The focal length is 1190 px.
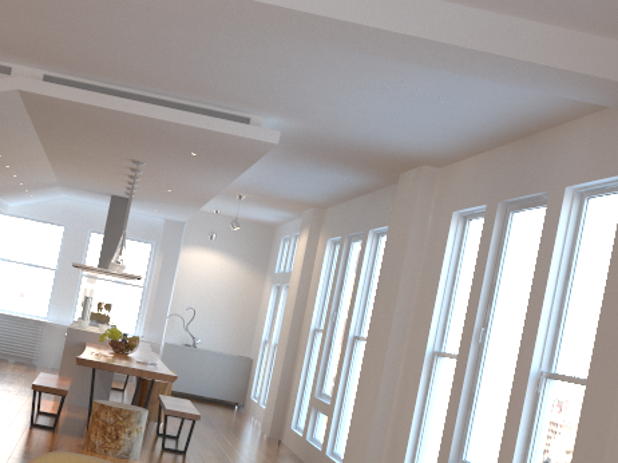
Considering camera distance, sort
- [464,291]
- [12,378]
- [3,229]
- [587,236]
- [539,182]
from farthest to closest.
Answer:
[3,229]
[12,378]
[464,291]
[539,182]
[587,236]

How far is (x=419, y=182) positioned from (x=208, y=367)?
8490mm

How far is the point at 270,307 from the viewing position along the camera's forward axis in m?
16.7

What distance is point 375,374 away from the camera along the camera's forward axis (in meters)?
9.22

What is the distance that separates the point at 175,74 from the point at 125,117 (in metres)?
1.04

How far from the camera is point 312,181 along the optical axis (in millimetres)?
11373

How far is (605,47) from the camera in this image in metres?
5.26

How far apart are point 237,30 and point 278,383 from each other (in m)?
8.19

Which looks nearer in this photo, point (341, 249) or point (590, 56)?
point (590, 56)

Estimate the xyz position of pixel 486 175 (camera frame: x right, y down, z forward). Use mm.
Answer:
(1155, -359, 7931)

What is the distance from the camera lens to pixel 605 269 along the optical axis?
19.8 ft

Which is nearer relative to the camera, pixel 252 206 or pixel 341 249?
pixel 341 249

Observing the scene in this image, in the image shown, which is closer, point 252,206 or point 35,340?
point 252,206

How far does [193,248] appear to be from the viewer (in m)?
17.4

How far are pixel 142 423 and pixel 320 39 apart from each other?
16.3ft

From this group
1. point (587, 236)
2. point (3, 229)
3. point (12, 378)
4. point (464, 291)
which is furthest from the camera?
point (3, 229)

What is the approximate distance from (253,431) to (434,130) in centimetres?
713

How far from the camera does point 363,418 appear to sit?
9.31m

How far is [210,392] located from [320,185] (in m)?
6.24

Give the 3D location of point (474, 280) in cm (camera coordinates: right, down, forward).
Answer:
(105, 32, 770)

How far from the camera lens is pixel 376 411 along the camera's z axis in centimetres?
898

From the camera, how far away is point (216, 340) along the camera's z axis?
57.1 feet

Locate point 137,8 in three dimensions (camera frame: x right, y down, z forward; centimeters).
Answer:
(-85, -109, 585)
